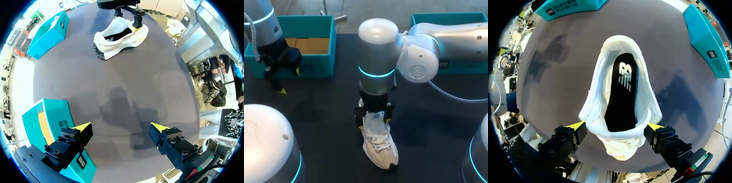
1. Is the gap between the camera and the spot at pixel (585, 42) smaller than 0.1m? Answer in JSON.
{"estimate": false}
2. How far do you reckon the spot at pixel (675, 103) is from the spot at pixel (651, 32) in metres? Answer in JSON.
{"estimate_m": 0.24}
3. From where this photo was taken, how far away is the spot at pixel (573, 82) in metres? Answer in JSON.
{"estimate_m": 0.21}
